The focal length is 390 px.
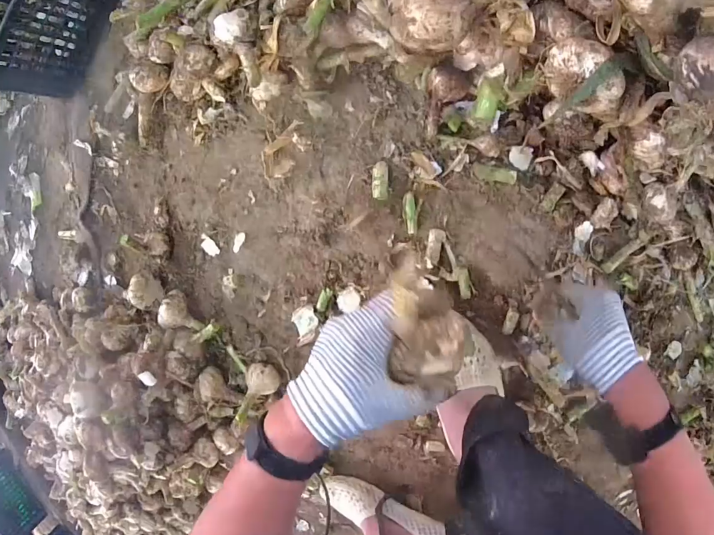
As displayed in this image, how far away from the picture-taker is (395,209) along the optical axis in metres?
0.447

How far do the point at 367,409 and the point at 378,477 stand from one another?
365 mm

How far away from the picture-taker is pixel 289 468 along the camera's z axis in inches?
10.15

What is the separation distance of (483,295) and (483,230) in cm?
7.8

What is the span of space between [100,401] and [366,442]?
0.429 metres

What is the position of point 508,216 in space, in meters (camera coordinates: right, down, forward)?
(0.173, -0.062, 0.416)

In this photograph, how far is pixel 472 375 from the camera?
1.400ft

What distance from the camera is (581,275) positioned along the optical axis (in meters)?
0.399

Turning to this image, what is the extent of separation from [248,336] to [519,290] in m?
0.374

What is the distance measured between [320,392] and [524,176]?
0.328 m

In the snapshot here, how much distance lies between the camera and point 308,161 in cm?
45.9

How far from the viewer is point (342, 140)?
44.9cm

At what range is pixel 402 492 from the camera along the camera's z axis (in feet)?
1.744

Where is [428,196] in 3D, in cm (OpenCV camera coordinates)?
(8.2, -8.4, 43.8)

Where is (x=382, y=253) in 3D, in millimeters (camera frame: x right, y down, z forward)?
(30, -17, 461)

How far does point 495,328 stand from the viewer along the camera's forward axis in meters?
0.441

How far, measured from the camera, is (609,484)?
44.7 centimetres

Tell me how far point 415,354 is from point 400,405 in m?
0.038
